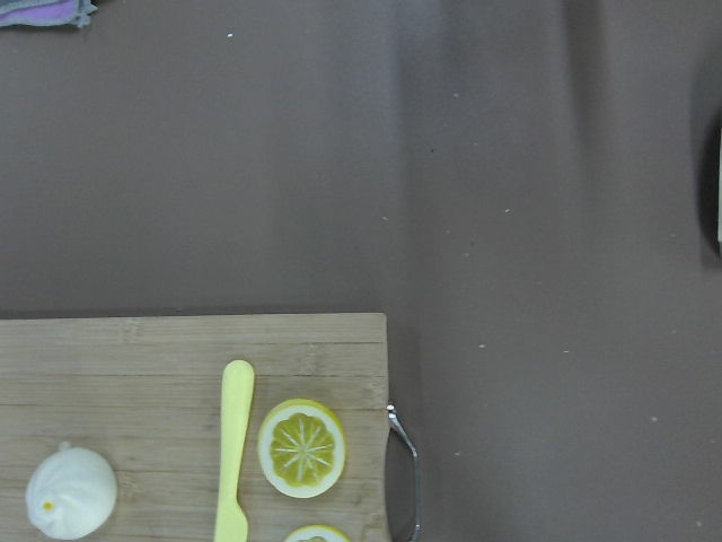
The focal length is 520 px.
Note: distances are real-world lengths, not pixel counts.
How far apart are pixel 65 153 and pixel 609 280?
423mm

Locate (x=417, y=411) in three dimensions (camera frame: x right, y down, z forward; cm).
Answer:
(3.9, 9.9, 36.3)

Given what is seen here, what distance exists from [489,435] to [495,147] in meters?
0.20

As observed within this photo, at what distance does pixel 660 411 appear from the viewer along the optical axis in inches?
13.40

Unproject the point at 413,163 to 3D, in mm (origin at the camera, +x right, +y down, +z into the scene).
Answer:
(37, -77, 378)

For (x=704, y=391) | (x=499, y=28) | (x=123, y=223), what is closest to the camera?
(x=704, y=391)

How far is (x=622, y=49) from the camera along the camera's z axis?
1.190 feet

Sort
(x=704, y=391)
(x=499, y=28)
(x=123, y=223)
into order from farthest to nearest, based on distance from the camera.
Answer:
(x=123, y=223) > (x=499, y=28) > (x=704, y=391)

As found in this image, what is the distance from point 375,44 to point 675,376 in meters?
0.31

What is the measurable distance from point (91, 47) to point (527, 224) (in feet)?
1.22

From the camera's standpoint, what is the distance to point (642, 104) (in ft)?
1.17

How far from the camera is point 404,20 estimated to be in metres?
0.39

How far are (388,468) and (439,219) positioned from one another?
177 mm

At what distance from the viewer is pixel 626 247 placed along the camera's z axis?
0.35 metres

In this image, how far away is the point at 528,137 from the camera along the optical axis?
0.37 metres

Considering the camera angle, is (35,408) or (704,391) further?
(35,408)

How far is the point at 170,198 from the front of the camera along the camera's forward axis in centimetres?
40.3

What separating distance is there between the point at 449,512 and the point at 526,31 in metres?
0.34

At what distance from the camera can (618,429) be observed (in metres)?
0.34

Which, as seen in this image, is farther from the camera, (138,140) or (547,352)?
(138,140)

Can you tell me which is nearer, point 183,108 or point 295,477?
point 295,477

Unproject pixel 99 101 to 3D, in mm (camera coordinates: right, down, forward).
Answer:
(-211, -135, 419)

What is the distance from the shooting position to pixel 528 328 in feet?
1.17
